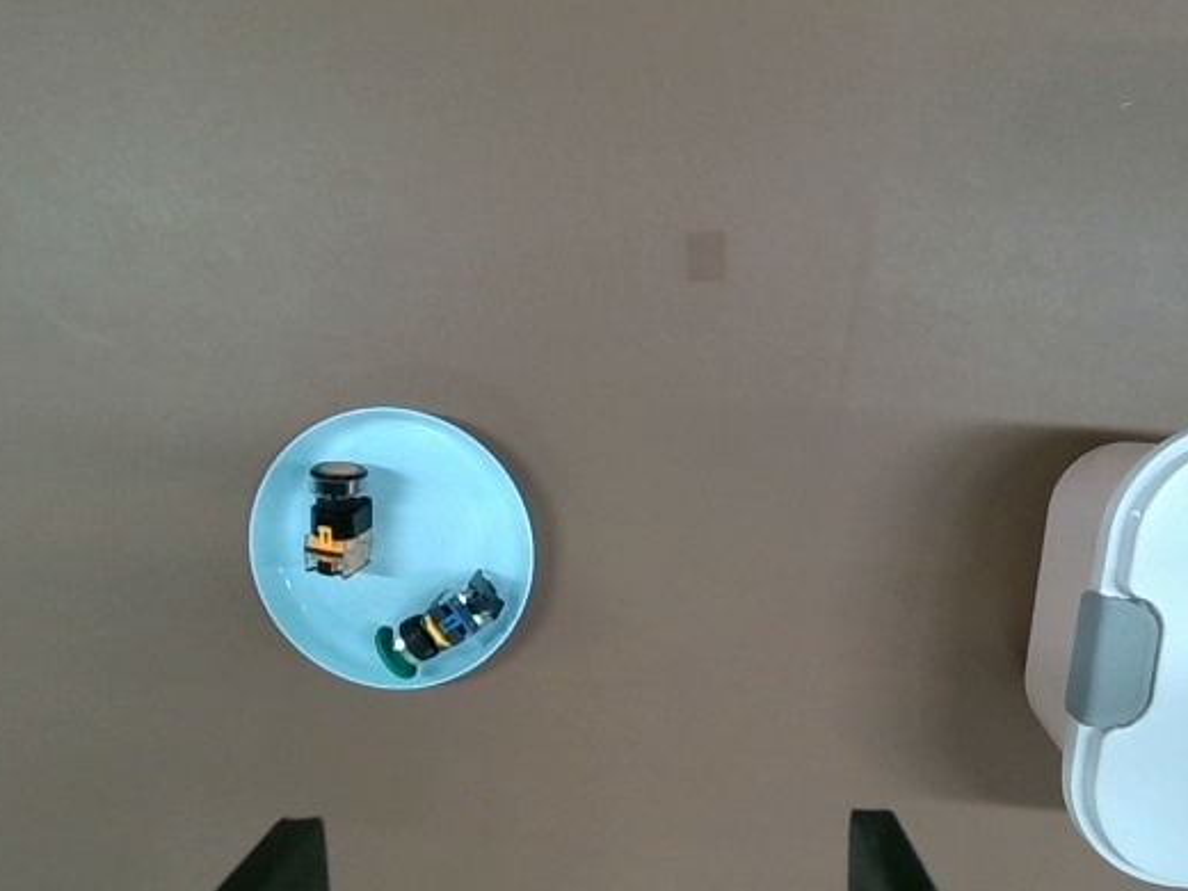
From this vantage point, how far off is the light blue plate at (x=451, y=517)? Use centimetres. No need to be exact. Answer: About 58 centimetres
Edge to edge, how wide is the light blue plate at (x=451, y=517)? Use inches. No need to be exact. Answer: About 7 inches
